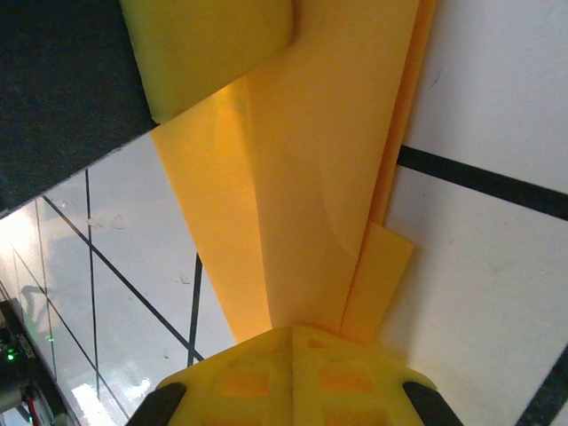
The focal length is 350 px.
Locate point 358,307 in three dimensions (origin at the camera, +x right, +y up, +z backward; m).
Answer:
(0.018, -0.022, -0.083)

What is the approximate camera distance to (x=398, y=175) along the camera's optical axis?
72 millimetres

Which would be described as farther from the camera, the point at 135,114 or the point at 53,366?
the point at 53,366

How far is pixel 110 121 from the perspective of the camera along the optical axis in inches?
2.29

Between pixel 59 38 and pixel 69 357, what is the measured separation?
0.310 m

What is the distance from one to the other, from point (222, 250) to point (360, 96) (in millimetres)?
66

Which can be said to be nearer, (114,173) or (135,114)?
(135,114)

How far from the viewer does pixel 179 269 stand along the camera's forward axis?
138 mm

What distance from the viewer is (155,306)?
159 millimetres

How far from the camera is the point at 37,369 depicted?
0.363 m

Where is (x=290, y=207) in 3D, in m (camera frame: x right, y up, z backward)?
(0.002, 0.002, -0.088)

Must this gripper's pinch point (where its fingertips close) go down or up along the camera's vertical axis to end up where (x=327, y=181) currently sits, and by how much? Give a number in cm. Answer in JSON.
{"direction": "up", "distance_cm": 4.2}

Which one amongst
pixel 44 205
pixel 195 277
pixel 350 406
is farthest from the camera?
pixel 44 205

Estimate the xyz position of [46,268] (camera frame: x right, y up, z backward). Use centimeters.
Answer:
(-19.0, -4.1, -27.8)

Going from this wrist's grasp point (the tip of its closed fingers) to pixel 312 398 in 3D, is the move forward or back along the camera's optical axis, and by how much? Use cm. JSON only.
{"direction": "back", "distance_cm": 3.4}

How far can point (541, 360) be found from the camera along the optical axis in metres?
0.061

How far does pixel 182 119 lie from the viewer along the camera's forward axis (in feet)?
0.375

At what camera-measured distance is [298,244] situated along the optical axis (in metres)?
0.089

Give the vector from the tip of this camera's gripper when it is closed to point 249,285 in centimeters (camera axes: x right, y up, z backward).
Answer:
(-1.3, 1.3, -1.6)

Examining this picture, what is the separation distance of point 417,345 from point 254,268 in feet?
0.164

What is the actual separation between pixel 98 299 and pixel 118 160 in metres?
0.098

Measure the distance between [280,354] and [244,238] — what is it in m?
0.041

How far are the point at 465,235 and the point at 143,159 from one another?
0.120 metres

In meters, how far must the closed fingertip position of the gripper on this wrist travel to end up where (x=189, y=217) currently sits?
0.058

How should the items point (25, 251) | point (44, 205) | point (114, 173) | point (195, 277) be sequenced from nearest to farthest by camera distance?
point (195, 277) < point (114, 173) < point (44, 205) < point (25, 251)

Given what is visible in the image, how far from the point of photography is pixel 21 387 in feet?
1.196

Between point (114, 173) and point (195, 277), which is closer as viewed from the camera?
point (195, 277)
